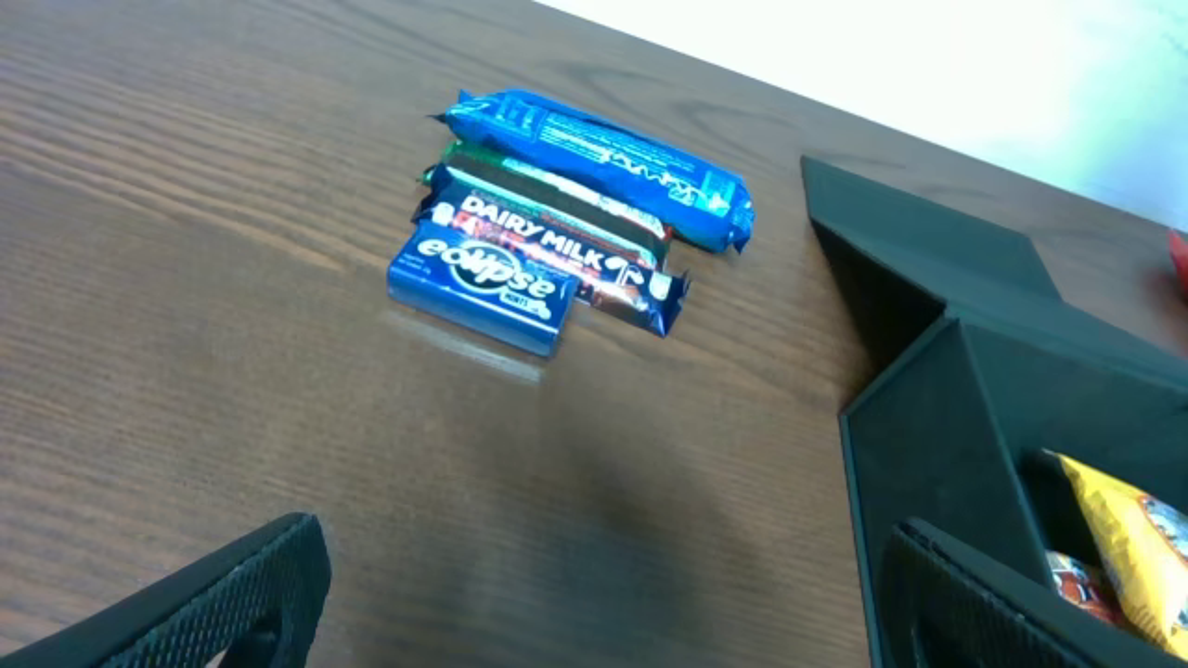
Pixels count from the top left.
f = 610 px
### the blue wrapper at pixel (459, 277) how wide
0.041 m

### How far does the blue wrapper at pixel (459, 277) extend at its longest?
0.077 m

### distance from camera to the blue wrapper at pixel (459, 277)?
0.262 m

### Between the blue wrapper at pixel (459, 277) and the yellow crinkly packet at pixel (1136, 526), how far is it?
0.296 m

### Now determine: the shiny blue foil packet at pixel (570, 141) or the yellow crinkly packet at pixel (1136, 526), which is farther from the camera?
the shiny blue foil packet

